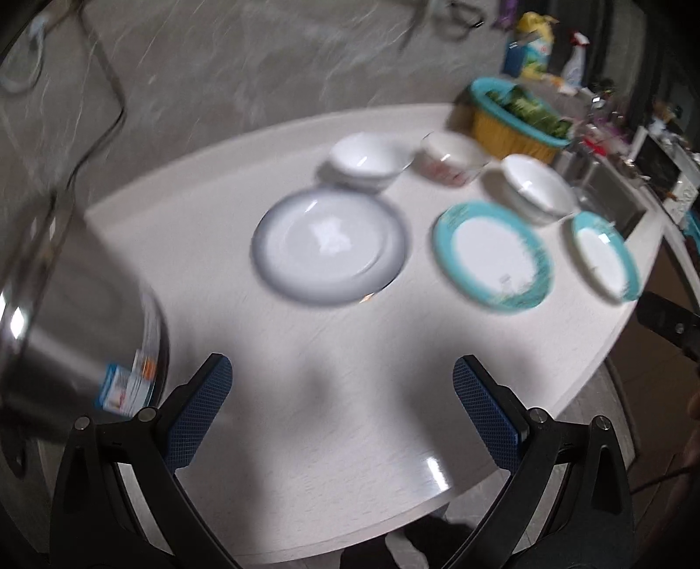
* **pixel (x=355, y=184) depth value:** 0.410 m
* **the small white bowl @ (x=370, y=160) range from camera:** 0.444 m
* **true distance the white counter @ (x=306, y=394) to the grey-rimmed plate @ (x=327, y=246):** 0.187 m
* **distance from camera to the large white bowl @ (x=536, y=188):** 0.409 m
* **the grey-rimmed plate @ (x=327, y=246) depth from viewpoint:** 0.347 m
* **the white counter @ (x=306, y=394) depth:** 0.244 m
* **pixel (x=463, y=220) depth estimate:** 0.365 m
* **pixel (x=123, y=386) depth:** 0.180 m
